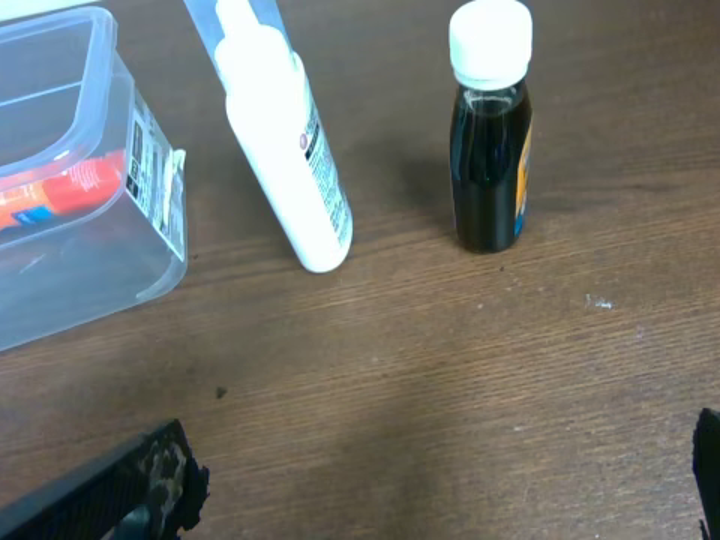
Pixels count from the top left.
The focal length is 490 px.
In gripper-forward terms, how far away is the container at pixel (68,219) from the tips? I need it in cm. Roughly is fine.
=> 12 cm.
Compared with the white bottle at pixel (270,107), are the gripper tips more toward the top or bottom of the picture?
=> Bottom.
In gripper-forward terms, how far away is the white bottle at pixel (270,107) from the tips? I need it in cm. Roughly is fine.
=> 12 cm.
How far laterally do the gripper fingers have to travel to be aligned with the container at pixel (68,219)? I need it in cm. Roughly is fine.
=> 15 cm to the left.
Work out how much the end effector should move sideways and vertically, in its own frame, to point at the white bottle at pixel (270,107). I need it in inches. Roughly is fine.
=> 2 in to the left and 2 in up.
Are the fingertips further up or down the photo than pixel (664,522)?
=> Up.
